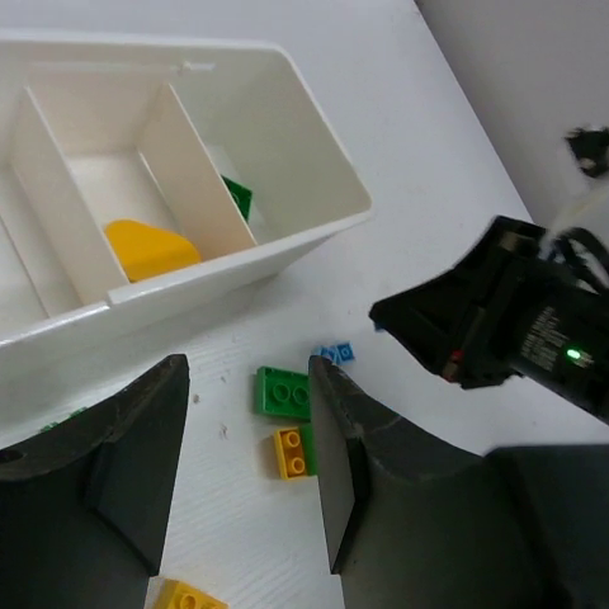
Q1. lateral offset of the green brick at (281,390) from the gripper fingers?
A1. right by 11 mm

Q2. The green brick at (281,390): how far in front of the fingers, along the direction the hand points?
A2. 90 mm

